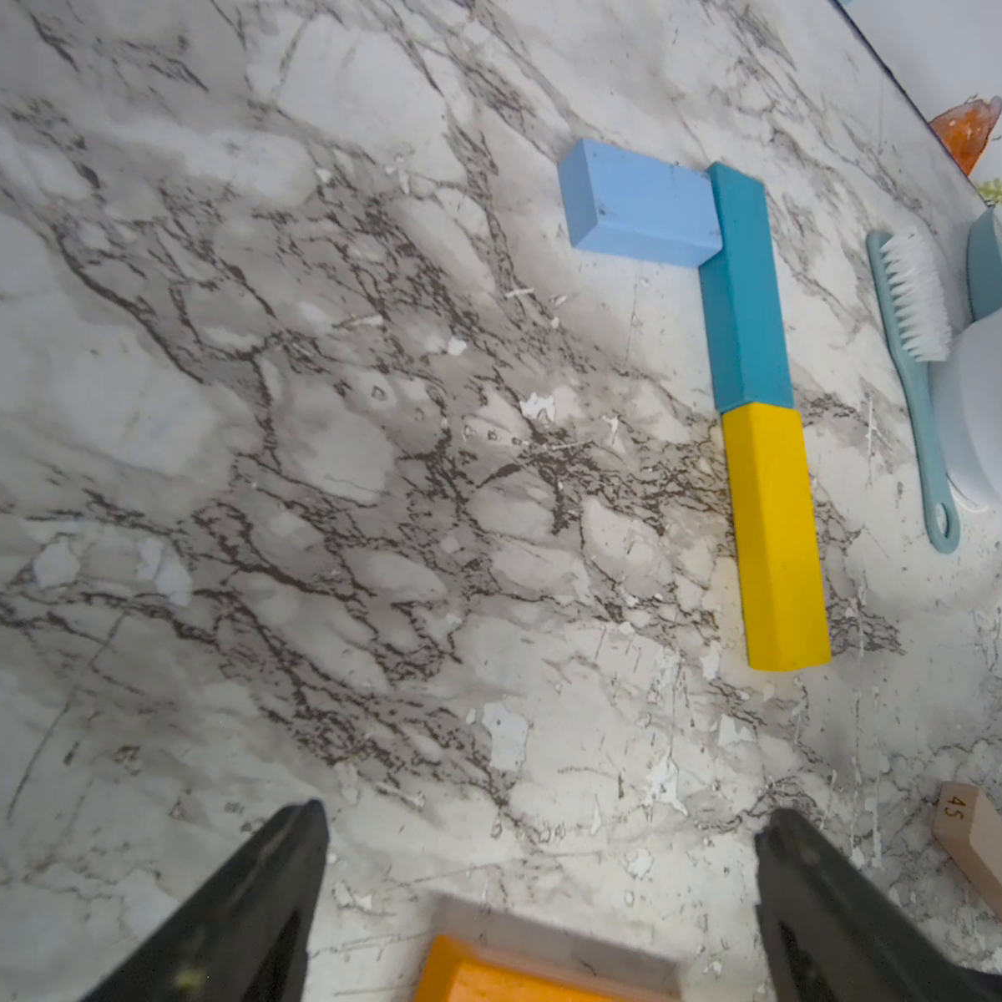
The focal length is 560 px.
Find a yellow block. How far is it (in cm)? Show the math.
Location: (768, 468)
Edge pixels: (736, 540), (816, 531)
Apparent size = sqrt((816 - 736)^2 + (540 - 531)^2) = 81 px
True size: about 3.0 cm
Distance from the camera = focal length * true size / apparent size = 560 * 3.0 / 81 = 20.7 cm
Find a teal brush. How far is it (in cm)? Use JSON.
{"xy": [902, 255], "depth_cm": 29.1}
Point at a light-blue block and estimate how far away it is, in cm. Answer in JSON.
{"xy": [640, 206], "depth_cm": 18.9}
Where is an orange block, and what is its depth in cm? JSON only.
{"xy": [468, 972], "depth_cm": 12.5}
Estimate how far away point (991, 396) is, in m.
0.272
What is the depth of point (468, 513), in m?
0.157
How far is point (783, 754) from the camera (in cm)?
20.8
